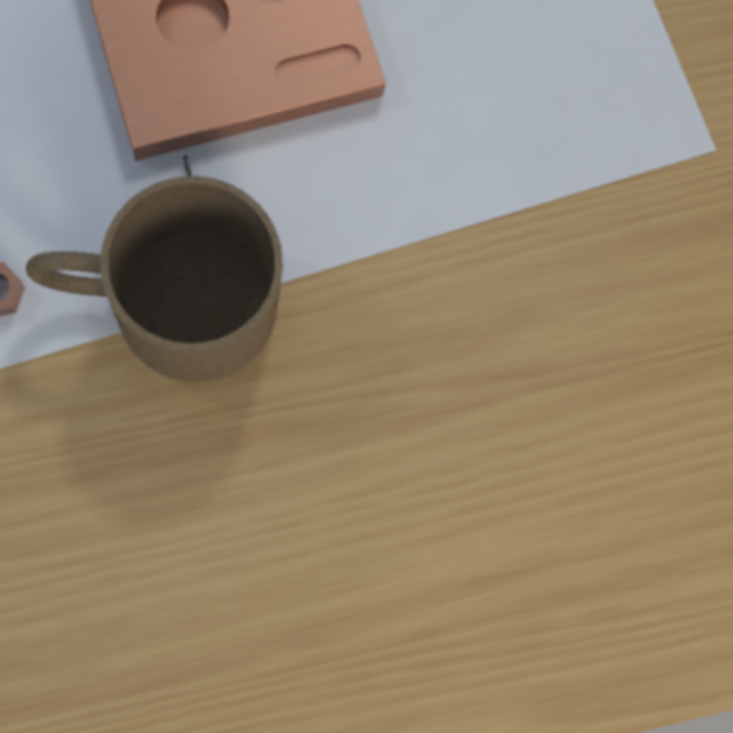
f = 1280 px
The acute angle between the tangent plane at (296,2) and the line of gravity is 90°.
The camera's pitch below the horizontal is 77°.
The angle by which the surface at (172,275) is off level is 0°.
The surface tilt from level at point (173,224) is 89°.
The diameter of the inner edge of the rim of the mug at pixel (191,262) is 3.2in.
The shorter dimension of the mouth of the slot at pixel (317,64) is 0.6in.
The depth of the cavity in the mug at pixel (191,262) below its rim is 3.0in.
